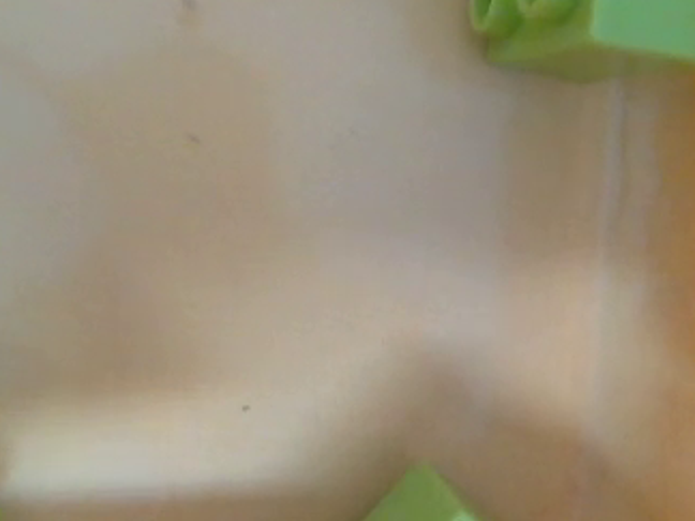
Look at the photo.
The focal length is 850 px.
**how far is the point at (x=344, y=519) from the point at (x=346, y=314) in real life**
About 3.2cm.

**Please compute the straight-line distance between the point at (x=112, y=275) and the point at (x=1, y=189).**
Roughly 1.8cm in a straight line.

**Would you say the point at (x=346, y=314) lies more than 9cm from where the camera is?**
Yes

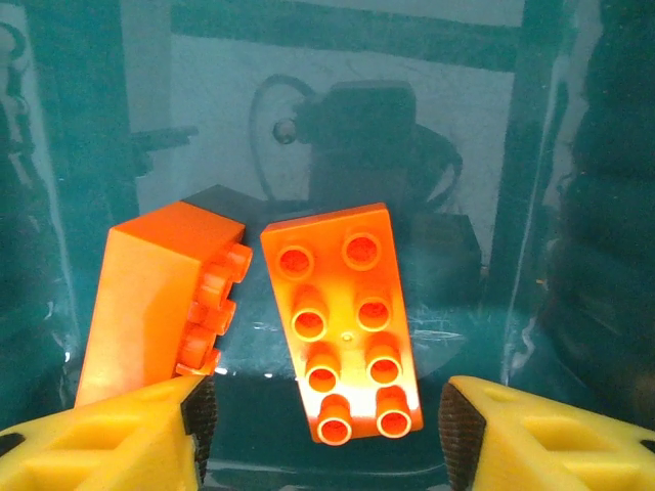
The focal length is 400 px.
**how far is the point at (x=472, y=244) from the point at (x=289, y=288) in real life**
About 4.8cm.

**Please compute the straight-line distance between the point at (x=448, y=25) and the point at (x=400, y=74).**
Roughly 1.5cm in a straight line.

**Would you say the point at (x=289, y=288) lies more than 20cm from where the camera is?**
No

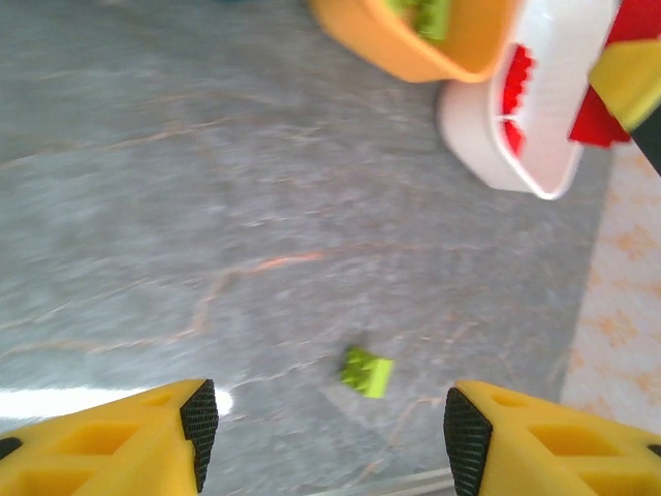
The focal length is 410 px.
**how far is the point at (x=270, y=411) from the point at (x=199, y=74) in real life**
About 23.3cm.

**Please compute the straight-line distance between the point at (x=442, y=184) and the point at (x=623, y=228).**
Roughly 46.4cm in a straight line.

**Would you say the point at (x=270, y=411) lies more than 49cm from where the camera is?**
No

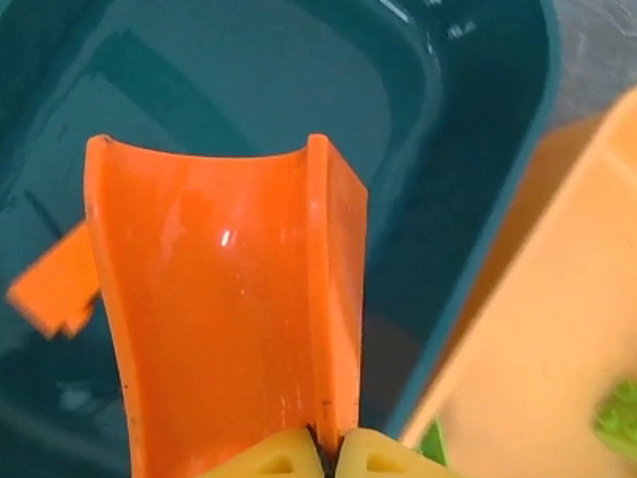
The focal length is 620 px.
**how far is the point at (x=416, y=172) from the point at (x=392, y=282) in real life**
About 5.3cm.

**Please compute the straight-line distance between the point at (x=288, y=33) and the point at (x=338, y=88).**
Roughly 3.0cm in a straight line.

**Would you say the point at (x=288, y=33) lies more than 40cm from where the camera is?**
No

